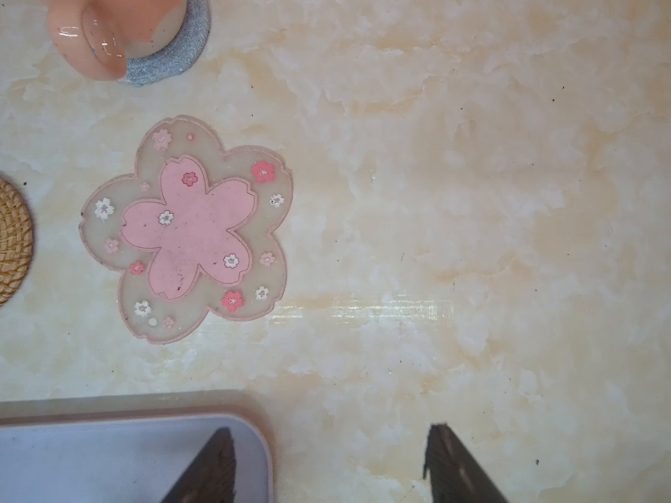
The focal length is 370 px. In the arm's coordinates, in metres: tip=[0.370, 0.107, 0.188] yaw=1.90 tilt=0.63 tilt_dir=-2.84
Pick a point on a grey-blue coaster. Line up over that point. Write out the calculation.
Grey-blue coaster: at (145, 70)
Spot straight below the gripper: (322, 353)
Offset right in the image ≈ -0.134 m
Offset up in the image ≈ 0.198 m
Image right, in the arm's axes = (cos(yaw), sin(yaw)) = (cos(1.90), sin(1.90)) = (-0.323, 0.946)
Image up, in the arm's axes = (-sin(yaw), cos(yaw)) = (-0.946, -0.323)
Move = offset right × image right + offset up × image up = -0.134 × (-0.323, 0.946) + 0.198 × (-0.946, -0.323) = (-0.144, -0.191) m
Target = tip + move = (0.370, 0.107) + (-0.144, -0.191) = (0.226, -0.084) m
Length of the move = √((-0.144)² + (-0.191)²) = 0.239 m
Already lined up (within 0.02 m)? 0.239 ≥ 0.02, so no
